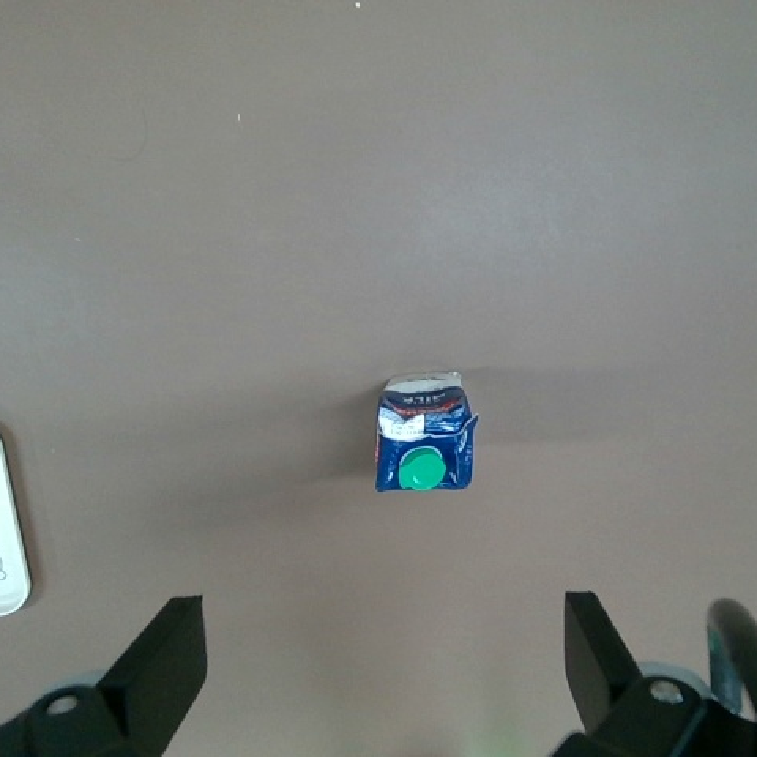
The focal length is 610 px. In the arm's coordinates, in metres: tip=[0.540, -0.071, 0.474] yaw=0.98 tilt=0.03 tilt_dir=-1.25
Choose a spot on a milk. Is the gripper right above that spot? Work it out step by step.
Milk: at (423, 439)
Where the gripper would land: (413, 402)
Gap right in the picture ≈ 0.008 m
Gap up in the picture ≈ -0.021 m
Picture right, in the arm's axes = (cos(yaw), sin(yaw)) = (cos(0.98), sin(0.98)) = (0.557, 0.830)
Picture up, in the arm's axes = (-sin(yaw), cos(yaw)) = (-0.830, 0.557)
Move = gap right · picture right + gap up · picture up = 0.008 · (0.557, 0.830) + (-0.021) · (-0.830, 0.557) = (0.022, -0.005) m
Goal = tip + move = (0.540, -0.071) + (0.022, -0.005) = (0.562, -0.076) m
Length of the move = √(0.022² + (-0.005)²) = 0.023 m
Lined up (within 0.02 m)? 0.023 ≥ 0.02, so no
